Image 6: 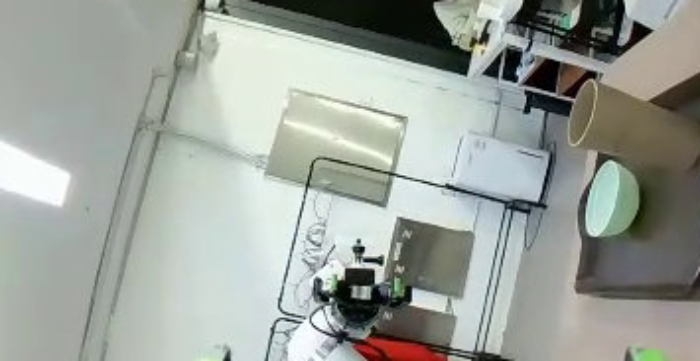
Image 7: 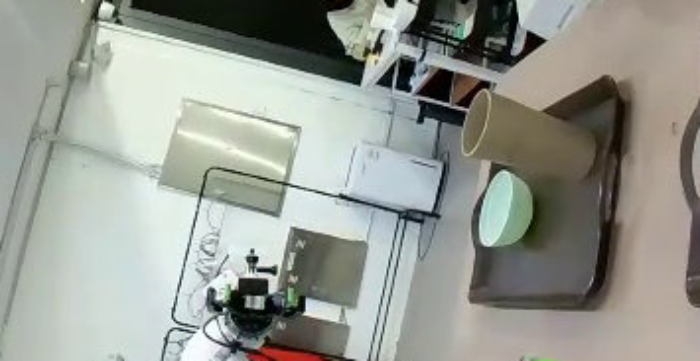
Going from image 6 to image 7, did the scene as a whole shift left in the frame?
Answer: yes
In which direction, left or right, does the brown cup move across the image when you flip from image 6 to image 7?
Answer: left
